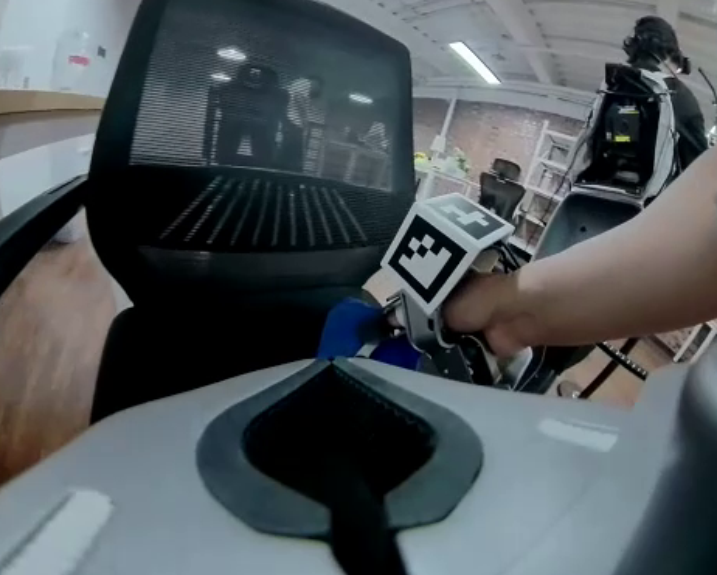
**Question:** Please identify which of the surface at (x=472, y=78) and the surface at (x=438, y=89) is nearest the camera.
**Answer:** the surface at (x=472, y=78)

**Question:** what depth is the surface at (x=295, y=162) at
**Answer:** 295 mm

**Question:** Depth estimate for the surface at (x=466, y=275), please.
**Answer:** 185 mm

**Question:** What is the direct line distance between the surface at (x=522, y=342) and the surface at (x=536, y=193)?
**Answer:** 4322 mm

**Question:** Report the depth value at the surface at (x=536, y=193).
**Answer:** 3162 mm

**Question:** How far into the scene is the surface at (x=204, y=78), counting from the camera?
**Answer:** 181 mm

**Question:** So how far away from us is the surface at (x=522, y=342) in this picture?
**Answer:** 173 mm

